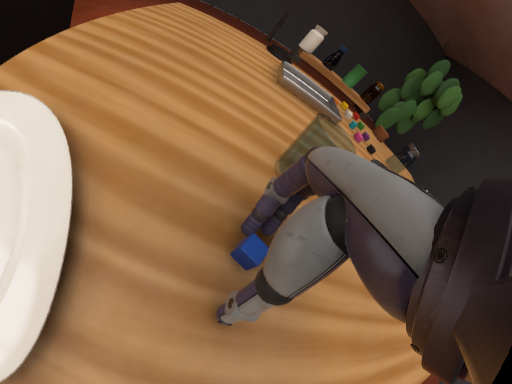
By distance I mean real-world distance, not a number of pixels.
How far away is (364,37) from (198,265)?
6.19m

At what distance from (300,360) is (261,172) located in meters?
0.21

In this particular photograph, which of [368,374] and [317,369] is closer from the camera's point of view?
[317,369]

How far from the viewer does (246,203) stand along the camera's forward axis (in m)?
0.22

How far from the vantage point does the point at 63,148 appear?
0.12 metres

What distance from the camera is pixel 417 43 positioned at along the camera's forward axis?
3.52 meters

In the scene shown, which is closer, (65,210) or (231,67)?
(65,210)

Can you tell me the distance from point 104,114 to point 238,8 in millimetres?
5760

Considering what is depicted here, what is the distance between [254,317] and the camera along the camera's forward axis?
0.393ft

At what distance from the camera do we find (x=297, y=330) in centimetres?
17.2

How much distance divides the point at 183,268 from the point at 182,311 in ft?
0.11

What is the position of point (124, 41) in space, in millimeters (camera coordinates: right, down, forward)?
(-224, -257, 246)

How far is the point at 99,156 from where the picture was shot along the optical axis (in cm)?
15.1

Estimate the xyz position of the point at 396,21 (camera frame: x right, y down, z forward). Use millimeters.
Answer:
(3593, -4360, 3280)

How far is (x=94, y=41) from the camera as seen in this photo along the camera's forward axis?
0.684ft

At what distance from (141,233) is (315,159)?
0.445 ft

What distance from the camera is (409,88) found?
145.7cm

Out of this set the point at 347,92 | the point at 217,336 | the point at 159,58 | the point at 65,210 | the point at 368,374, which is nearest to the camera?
the point at 65,210

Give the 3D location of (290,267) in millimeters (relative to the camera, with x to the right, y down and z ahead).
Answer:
(15, 32, 86)

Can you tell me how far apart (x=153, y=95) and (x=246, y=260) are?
22.1 centimetres

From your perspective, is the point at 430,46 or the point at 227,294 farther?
the point at 430,46

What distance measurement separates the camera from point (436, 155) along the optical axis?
11.110ft

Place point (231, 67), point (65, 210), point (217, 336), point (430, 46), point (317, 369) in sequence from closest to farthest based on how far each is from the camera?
point (65, 210) → point (217, 336) → point (317, 369) → point (231, 67) → point (430, 46)
